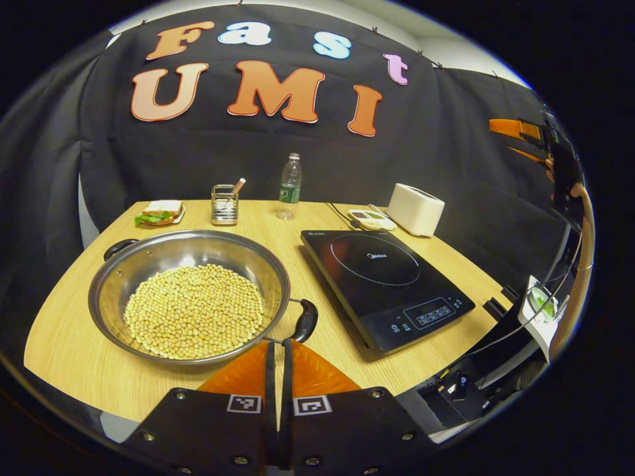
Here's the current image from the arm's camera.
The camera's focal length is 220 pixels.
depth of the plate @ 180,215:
52 cm
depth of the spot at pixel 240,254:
33 cm
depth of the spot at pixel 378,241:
50 cm
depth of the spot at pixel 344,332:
29 cm
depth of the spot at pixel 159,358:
12 cm
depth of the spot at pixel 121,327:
16 cm
